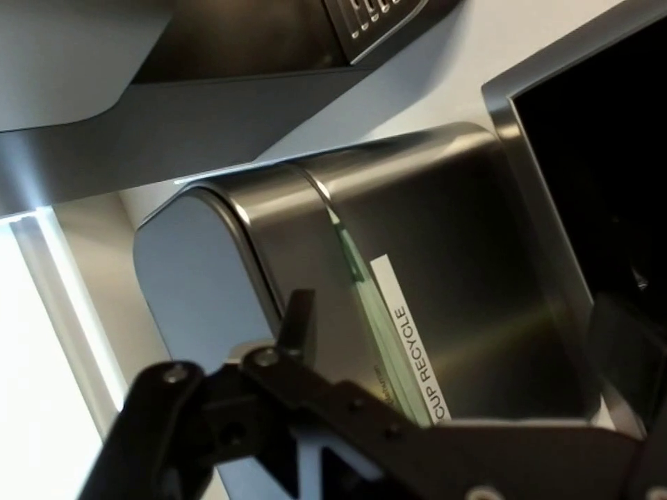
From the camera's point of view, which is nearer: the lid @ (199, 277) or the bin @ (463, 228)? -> the lid
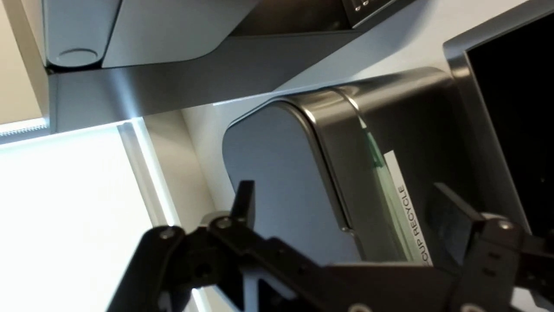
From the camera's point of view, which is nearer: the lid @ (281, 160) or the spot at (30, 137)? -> the lid @ (281, 160)
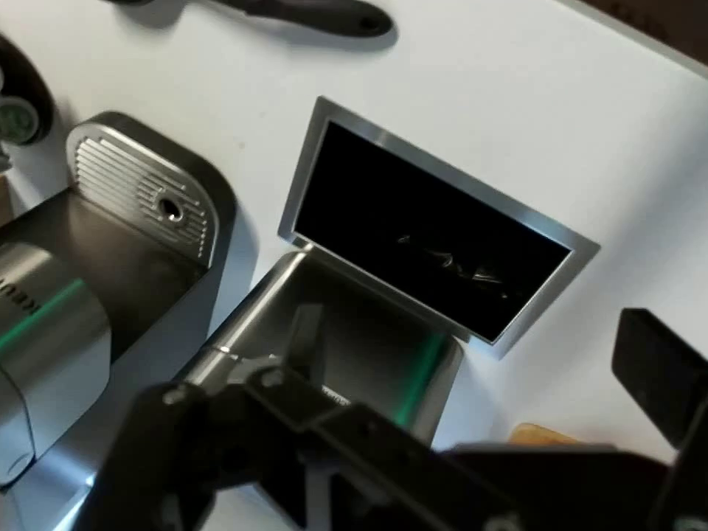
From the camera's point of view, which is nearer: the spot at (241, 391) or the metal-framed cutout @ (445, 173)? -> the spot at (241, 391)
